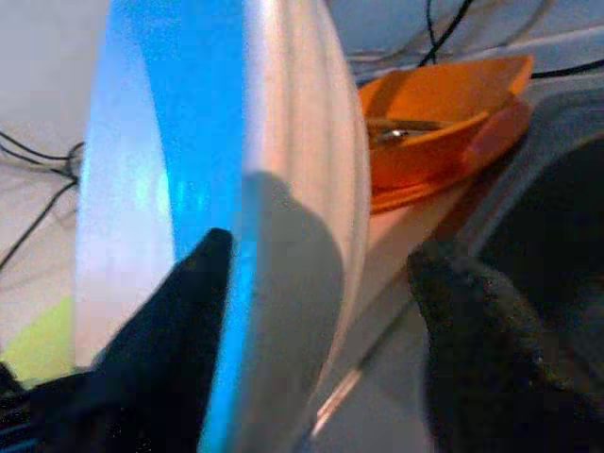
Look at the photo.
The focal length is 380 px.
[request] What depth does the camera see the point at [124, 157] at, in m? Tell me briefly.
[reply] The point at [124, 157] lies at roughly 0.177 meters from the camera.
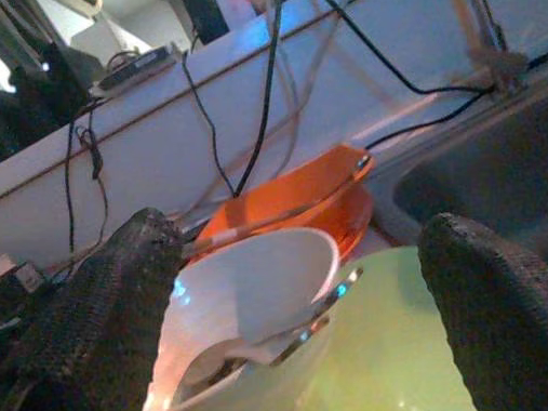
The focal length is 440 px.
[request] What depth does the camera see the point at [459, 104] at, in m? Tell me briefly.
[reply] The point at [459, 104] lies at roughly 0.589 meters from the camera.
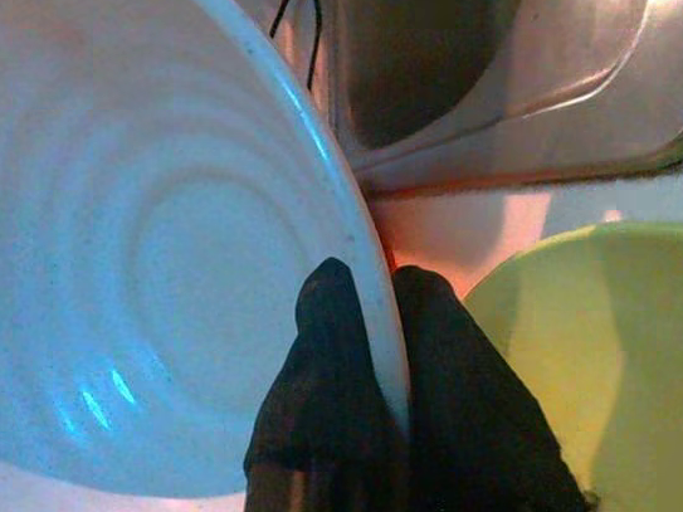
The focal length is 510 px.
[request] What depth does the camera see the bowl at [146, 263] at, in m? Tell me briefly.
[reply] The bowl at [146, 263] lies at roughly 0.149 meters from the camera.
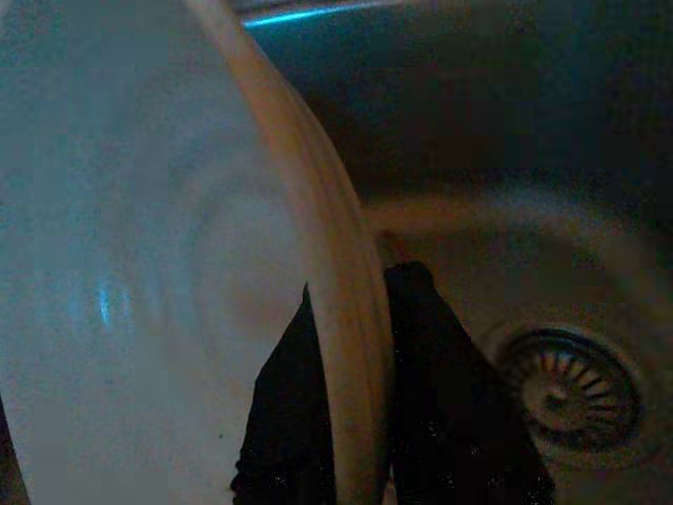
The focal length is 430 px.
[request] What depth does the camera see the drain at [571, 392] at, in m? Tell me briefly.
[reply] The drain at [571, 392] lies at roughly 0.279 meters from the camera.
